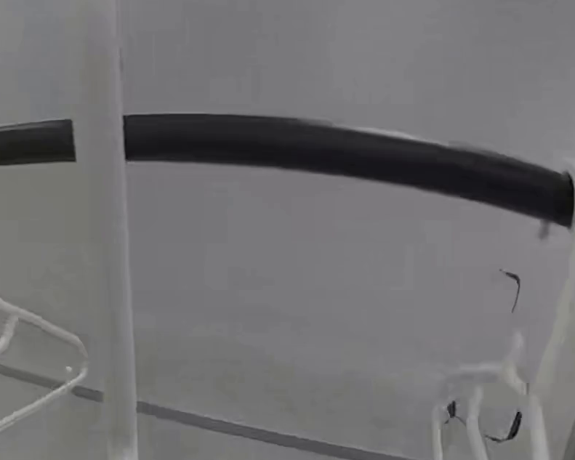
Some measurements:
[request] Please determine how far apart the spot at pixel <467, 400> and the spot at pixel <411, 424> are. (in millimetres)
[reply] ~77 mm
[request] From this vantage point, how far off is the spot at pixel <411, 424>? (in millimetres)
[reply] ~458 mm
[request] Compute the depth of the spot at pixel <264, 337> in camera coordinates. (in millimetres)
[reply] ~475 mm
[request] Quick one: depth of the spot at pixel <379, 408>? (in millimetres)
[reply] ~462 mm
